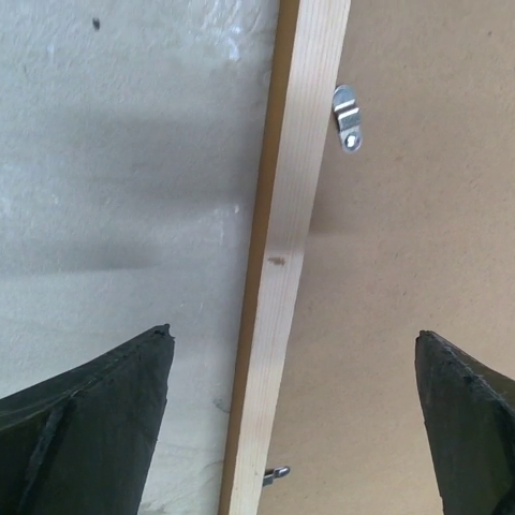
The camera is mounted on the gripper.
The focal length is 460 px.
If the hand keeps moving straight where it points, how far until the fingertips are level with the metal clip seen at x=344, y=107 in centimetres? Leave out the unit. 6.7
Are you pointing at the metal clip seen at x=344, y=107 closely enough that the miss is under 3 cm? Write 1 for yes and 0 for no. 0
